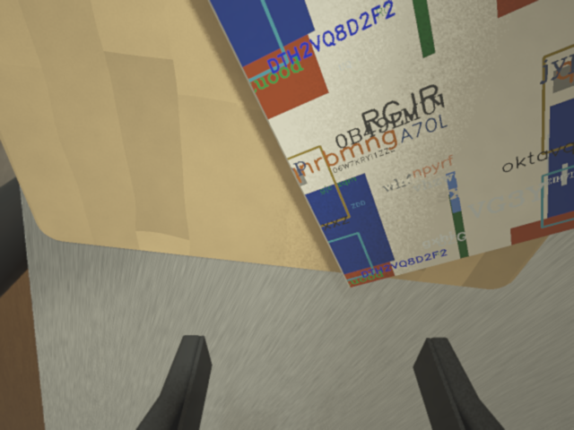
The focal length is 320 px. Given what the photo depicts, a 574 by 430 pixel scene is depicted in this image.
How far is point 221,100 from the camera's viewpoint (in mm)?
162

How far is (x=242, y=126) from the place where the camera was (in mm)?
170

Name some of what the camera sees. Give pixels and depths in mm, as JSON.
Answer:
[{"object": "book", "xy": [416, 120], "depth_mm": 156}]

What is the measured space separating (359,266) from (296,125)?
107 millimetres

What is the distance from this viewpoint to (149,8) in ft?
0.459

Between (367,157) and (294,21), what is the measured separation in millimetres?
73

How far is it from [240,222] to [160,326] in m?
0.143

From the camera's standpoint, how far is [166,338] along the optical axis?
290mm

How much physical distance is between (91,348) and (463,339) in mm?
343

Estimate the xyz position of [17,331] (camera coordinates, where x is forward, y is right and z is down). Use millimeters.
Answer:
(1573, -1334, 575)

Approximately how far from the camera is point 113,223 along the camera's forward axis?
0.696 ft

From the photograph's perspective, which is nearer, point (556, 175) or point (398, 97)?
point (398, 97)

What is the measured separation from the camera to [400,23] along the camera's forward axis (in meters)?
0.132

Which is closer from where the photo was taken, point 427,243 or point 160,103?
point 160,103

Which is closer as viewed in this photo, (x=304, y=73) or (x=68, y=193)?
(x=304, y=73)

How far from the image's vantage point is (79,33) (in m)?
0.147

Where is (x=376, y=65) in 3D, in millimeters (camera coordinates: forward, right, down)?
(142, 40, -67)

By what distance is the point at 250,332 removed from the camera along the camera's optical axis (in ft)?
0.923
